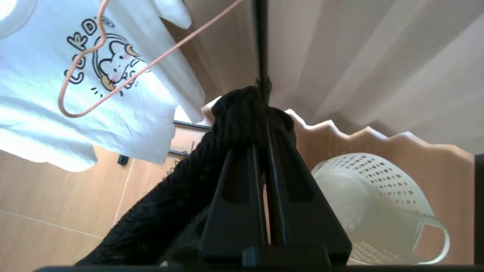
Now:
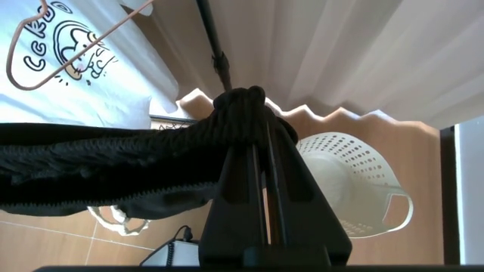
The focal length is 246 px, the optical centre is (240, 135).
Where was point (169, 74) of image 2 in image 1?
[197, 84]
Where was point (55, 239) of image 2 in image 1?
[73, 238]
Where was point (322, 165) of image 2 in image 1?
[344, 183]
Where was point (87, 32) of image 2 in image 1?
[125, 45]
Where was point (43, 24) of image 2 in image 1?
[85, 37]
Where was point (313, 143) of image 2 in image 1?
[339, 161]
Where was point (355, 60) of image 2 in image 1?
[395, 82]
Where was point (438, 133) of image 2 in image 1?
[472, 158]
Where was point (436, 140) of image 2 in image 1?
[471, 165]
